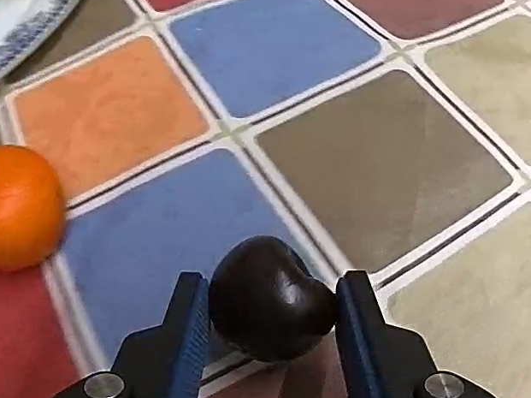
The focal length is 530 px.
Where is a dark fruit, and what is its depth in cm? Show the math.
Location: (266, 304)
Edge pixels: (223, 257), (309, 349)
Size in the image = √((309 − 223)² + (349 − 257)²) = 126 px
Physical size ≈ 2.7 cm
Depth = focal length × physical size ÷ size in the image = 530 × 2.7 ÷ 126 = 11.4 cm
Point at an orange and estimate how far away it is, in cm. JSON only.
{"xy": [5, 204], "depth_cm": 13.9}
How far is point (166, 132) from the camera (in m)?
0.188
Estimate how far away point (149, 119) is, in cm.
19.3
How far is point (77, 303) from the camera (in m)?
0.149
